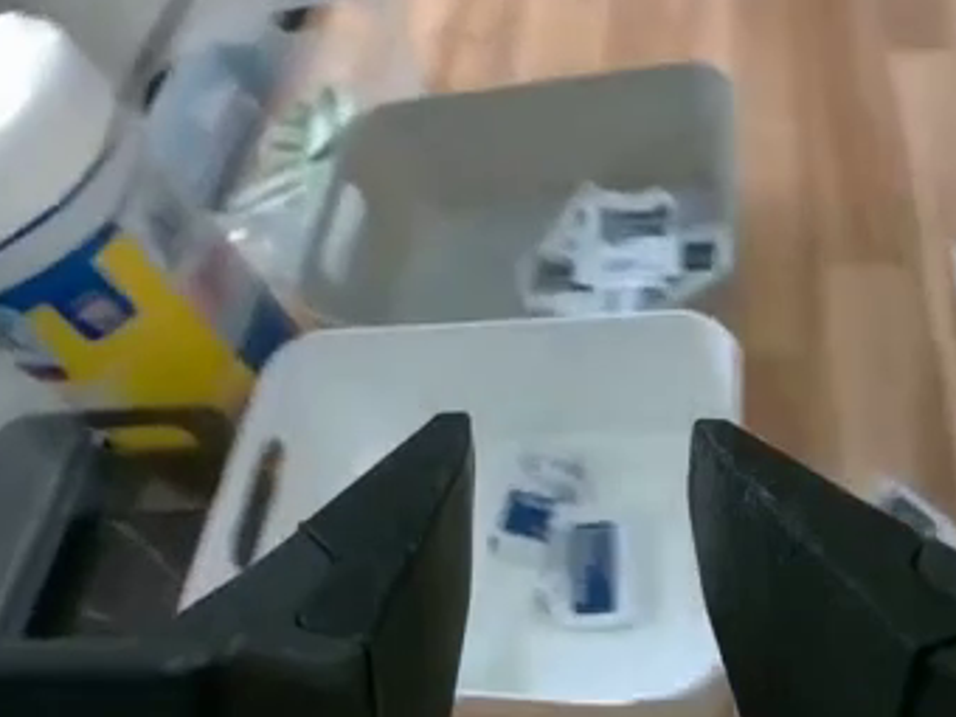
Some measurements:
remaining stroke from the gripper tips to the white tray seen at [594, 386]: 9.8 in
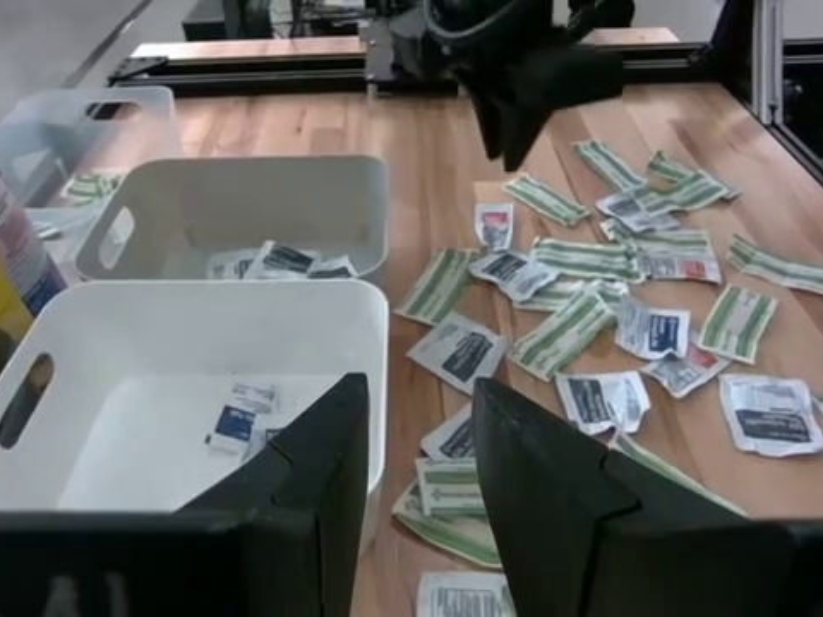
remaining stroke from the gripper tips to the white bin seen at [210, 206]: 13.8 in
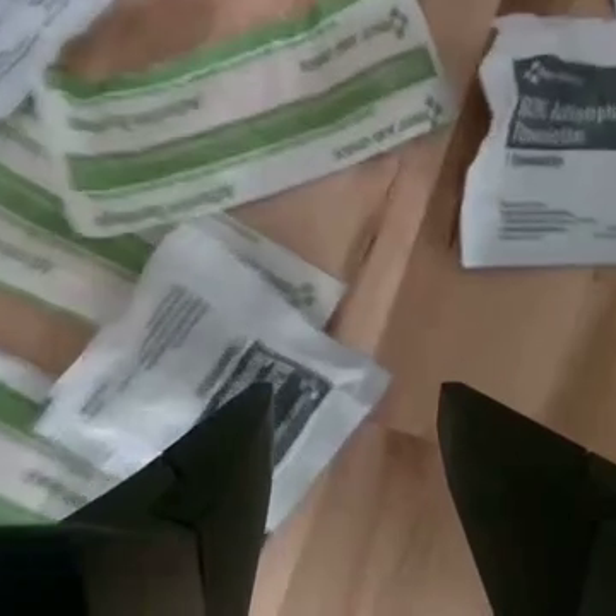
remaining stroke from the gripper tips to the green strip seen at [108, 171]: 0.6 in
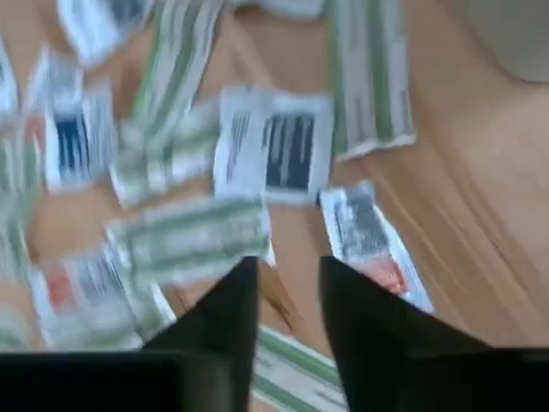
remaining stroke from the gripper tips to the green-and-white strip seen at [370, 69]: 3.4 in
